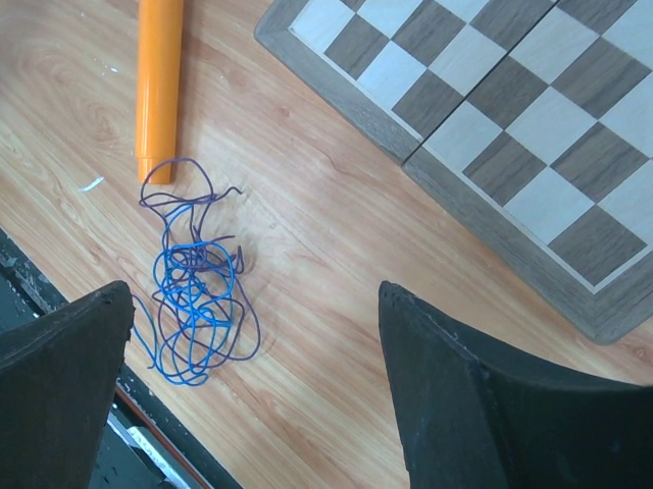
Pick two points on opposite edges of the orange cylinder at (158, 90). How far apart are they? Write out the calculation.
Physical span ≈ 3.3 cm
Edges: (136, 89), (178, 91)
Span in pixels = √((178 - 136)² + (91 - 89)²) = 42 px
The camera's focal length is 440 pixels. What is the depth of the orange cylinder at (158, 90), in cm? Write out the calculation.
Distance from the camera = focal length · physical span / span in pixels = 440 · 3.3 / 42 = 34.6 cm
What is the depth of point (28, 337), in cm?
9.5
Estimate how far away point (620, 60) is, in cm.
21.8
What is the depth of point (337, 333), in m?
0.312
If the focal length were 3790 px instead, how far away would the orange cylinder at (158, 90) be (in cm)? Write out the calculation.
Distance from the camera = focal length · physical span / span in pixels = 3790 · 3.3 / 42 = 297.8 cm
